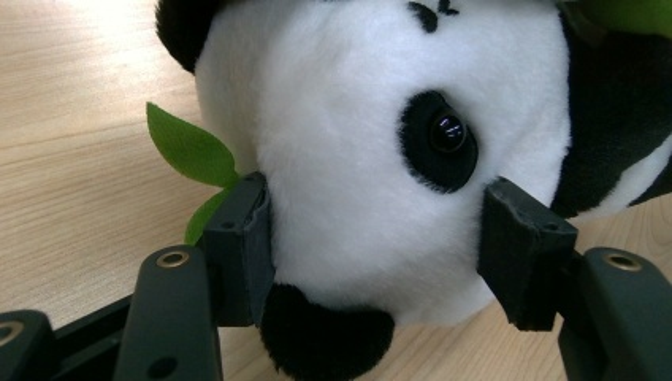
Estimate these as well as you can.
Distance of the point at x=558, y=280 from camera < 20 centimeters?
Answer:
Yes
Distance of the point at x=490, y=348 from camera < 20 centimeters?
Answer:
Yes
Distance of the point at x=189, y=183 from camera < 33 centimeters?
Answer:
Yes
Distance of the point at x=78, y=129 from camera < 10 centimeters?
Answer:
No
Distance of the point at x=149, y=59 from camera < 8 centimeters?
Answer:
No
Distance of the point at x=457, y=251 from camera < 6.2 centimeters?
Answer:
No
